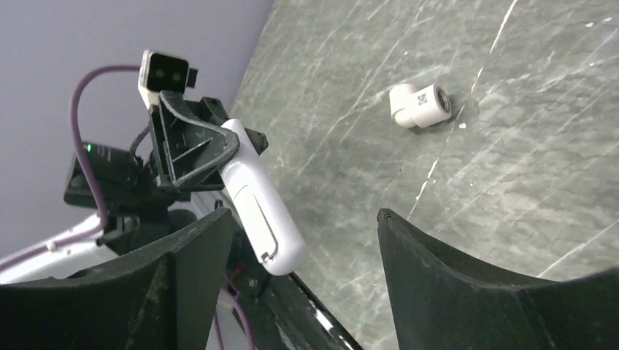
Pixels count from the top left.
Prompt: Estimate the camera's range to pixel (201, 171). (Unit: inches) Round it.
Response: 11 inches or so.

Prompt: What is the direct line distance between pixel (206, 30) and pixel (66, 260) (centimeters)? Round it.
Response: Looks like 50 centimeters.

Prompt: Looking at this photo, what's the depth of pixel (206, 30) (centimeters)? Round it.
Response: Roughly 65 centimeters from the viewpoint.

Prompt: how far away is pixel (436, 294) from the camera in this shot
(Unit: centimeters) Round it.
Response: The camera is 8 centimeters from pixel (436, 294).

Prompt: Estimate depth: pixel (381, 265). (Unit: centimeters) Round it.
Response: Approximately 34 centimeters.

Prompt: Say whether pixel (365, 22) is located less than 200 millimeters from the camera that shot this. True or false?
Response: False.

